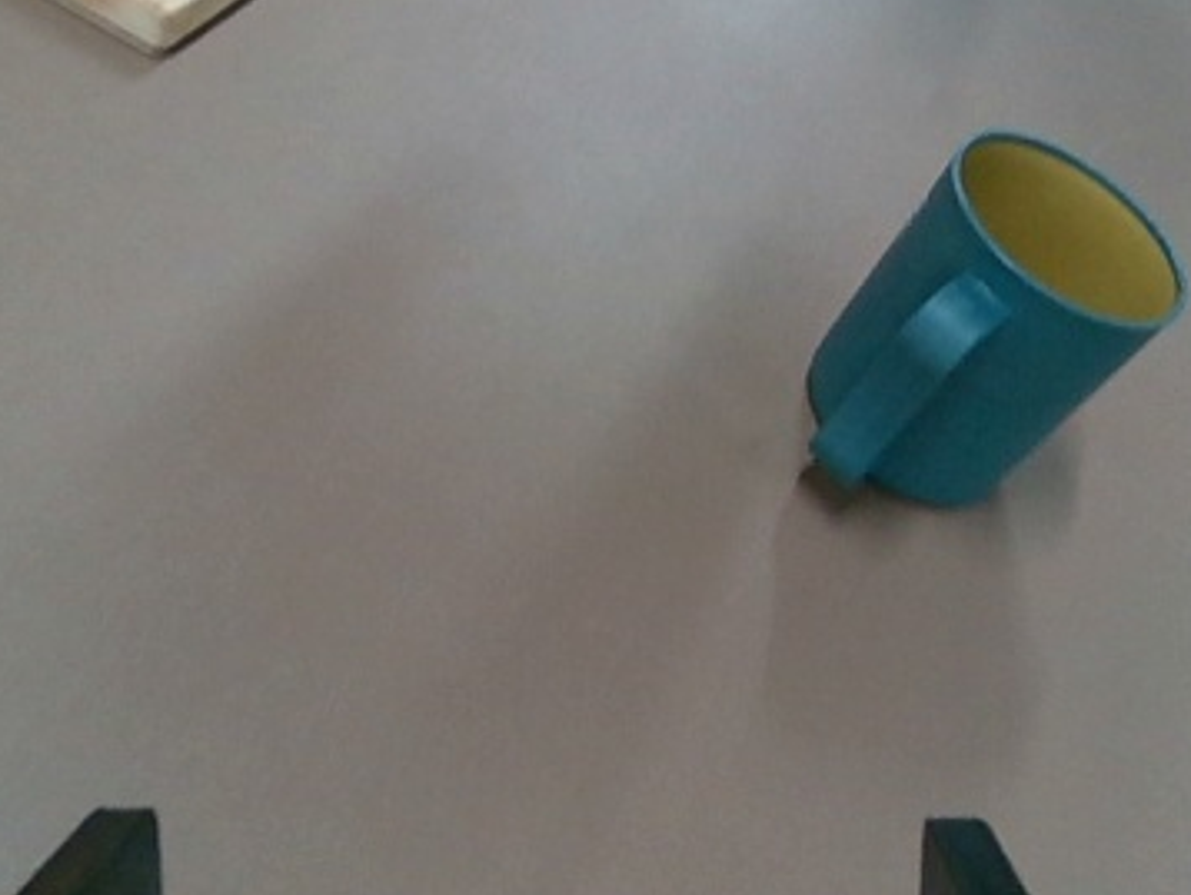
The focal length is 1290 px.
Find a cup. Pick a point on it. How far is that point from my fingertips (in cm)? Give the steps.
Where the fingertips would meet: at (544, 841), depth: about 16.4 cm
Cup: at (1026, 281), depth: about 34.0 cm
Ahead = object depth - fingertip depth = 34.0 - 16.4 = 17.6 cm
Right of the fingertips: about 11.6 cm
Down from the fingertips: about -8.1 cm
Straight-line distance = sqrt(ahead^2 + right^2 + down^2) = sqrt(17.6^2 + 11.6^2 + (-8.1)^2) = 22.6 cm
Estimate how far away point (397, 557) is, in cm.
32.2
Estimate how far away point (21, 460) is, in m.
0.299
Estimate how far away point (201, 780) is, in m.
0.267
